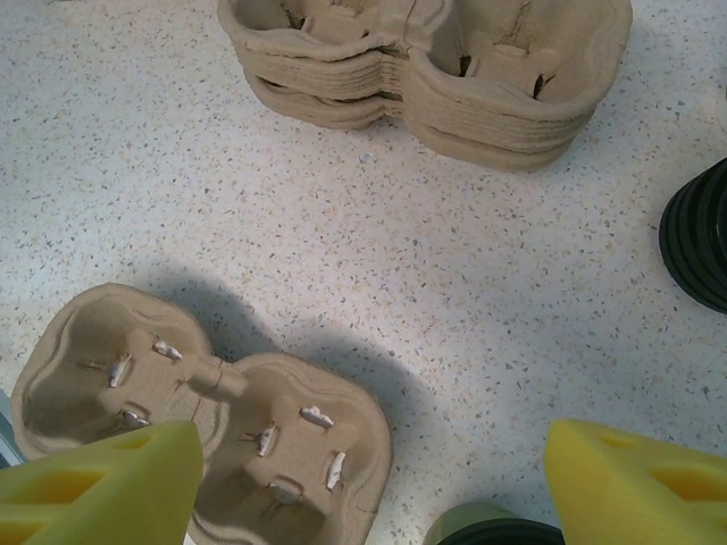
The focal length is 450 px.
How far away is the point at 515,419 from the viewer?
259 mm

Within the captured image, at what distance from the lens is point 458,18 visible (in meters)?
0.24

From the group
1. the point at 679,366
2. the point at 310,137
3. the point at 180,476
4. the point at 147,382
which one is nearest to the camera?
the point at 180,476

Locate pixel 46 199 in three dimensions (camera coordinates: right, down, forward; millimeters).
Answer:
(-242, -59, 333)

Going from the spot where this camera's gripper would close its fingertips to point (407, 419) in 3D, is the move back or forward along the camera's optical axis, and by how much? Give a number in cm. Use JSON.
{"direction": "forward", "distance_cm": 17.2}

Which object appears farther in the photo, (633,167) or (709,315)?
(633,167)

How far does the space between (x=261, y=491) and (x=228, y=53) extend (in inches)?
12.67

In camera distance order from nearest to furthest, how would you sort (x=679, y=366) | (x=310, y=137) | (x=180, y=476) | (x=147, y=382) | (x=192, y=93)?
(x=180, y=476), (x=679, y=366), (x=147, y=382), (x=310, y=137), (x=192, y=93)

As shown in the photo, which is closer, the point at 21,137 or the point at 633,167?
the point at 633,167

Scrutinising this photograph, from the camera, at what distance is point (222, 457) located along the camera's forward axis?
241mm

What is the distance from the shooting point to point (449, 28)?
23.4 centimetres

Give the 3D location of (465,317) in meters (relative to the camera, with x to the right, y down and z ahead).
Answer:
(0.062, 0.025, 0.278)

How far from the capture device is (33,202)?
0.33 m

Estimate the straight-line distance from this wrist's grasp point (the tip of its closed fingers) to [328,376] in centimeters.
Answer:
14.3

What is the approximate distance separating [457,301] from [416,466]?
0.10 metres

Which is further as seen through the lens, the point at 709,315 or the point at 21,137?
the point at 21,137

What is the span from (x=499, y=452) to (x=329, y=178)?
0.21 m

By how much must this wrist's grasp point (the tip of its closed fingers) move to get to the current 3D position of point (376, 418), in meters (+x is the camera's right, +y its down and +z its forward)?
(0.004, 0.037, 0.131)

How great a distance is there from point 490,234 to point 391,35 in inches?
5.29

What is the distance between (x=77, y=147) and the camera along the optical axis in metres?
0.34

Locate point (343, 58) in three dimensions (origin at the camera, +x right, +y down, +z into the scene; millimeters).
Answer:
(-11, -114, 231)

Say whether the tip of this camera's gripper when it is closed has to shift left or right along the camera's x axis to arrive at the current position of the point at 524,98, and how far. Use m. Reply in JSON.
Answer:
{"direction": "right", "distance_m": 0.073}

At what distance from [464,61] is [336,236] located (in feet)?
0.44

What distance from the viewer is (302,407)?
269 mm

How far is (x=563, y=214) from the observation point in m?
0.29

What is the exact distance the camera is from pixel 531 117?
209 mm

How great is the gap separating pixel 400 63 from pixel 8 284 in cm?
31.1
